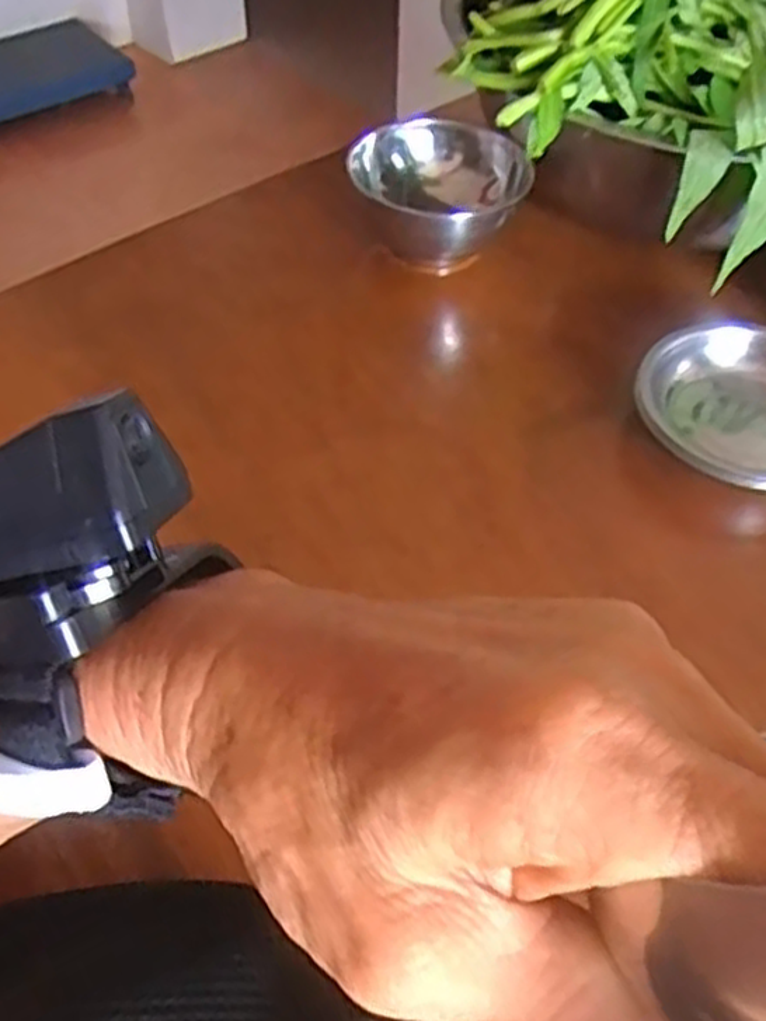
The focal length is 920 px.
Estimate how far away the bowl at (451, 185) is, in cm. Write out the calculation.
Opposite edges: (346, 171), (534, 171)
Actual span ≈ 11.6 cm
Span in pixels = 534 − 346 = 188 px
Distance from the camera = focal length × actual span ÷ span in pixels = 920 × 11.6 ÷ 188 = 56.8 cm
